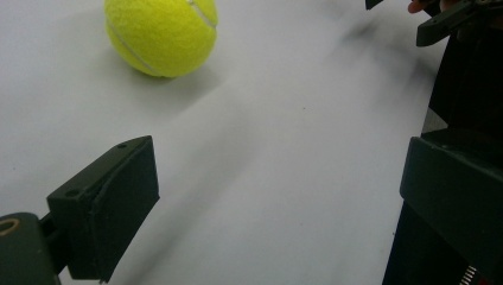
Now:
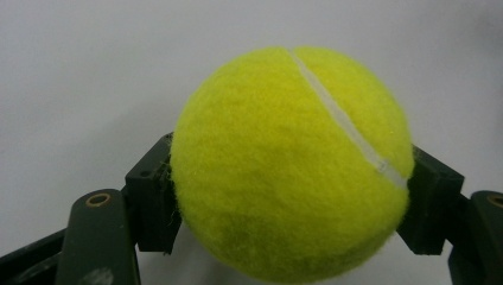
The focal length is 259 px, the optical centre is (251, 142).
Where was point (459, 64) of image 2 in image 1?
[314, 22]
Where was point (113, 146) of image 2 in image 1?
[70, 24]
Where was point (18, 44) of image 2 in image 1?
out of view
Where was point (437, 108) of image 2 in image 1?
[295, 41]
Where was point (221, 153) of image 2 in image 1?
out of view
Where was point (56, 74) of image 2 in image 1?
out of view
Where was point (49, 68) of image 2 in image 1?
out of view
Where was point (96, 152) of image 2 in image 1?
[58, 25]
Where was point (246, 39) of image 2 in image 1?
out of view
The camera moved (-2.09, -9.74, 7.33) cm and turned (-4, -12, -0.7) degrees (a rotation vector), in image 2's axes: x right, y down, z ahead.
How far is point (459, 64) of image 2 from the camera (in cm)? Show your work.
In image 1: (314, 22)
Lens distortion: small
Corrected for the turn = (314, 22) rotated by (4, 12, 0.7) degrees = (381, -10)
Parallax in x = 381 − 459 = -78 px
Pixels from centre = 381 − 251 = 130 px
Depth = (focal length × move right − pixels from centre × move ahead) / parallax = (259 × (-2.09) − 130 × 7.33) / (-78) = (-541.31 − 952.9) / (-78) = -1494.21 / (-78) = 19.2 cm
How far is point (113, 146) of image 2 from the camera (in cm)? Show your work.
In image 1: (70, 24)
Lens distortion: small
Corrected for the turn = (70, 24) rotated by (4, 12, 0.7) degrees = (138, 14)
Parallax in y = 14 − 146 = -132 px
Pixels from centre = 14 − 142 = -128 px
Depth = (focal length × move down − pixels from centre × move ahead) / parallax = (259 × (-9.74) − (-128) × 7.33) / (-132) = (-2522.66 − (-938.24)) / (-132) = -1584.42 / (-132) = 12.0 cm
